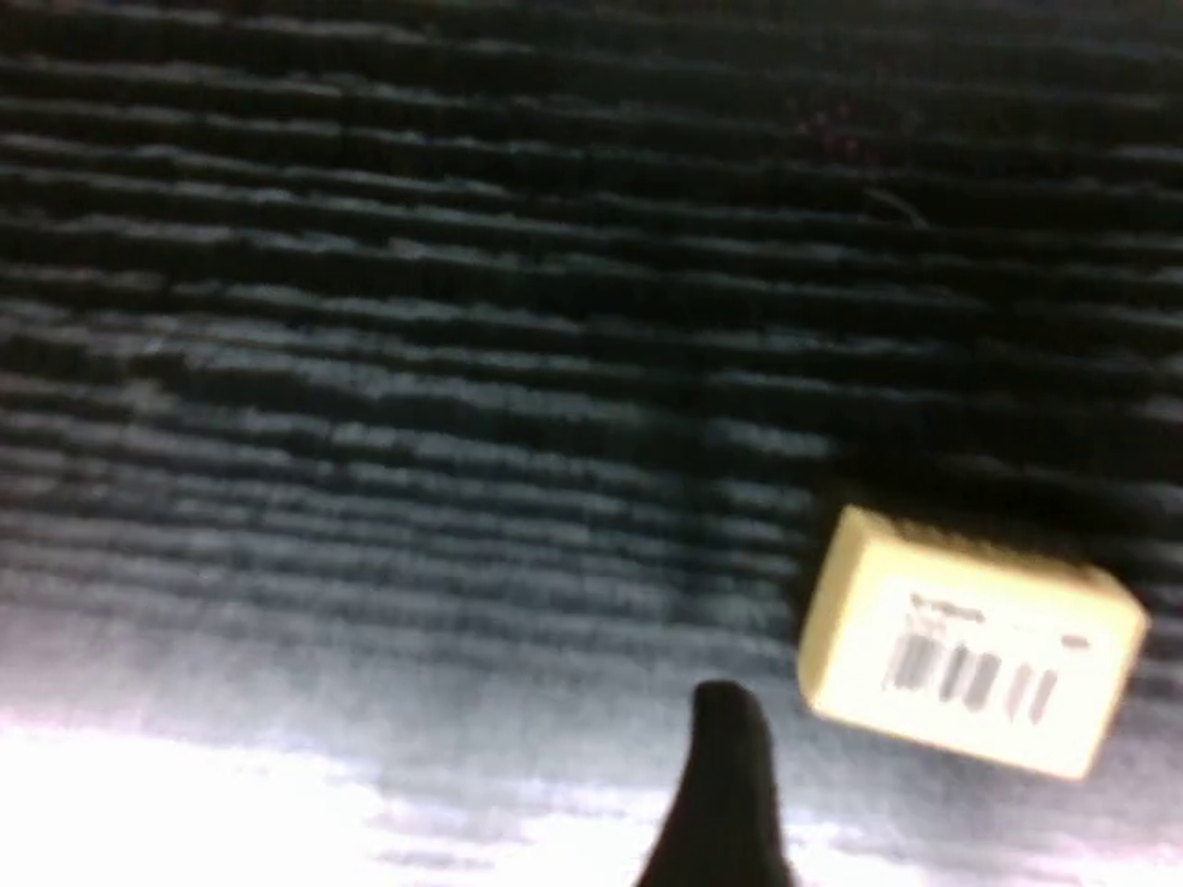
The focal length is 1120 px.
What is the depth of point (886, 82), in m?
0.129
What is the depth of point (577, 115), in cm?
13.0
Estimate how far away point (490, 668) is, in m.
0.151
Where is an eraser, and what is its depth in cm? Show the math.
Location: (975, 640)
Opposite edges: (943, 748), (996, 548)
Apparent size = √((996 − 943)² + (748 − 548)²) = 207 px
Real size ≈ 2.5 cm
Distance from the camera = focal length × real size / apparent size = 1120 × 2.5 / 207 = 13.5 cm
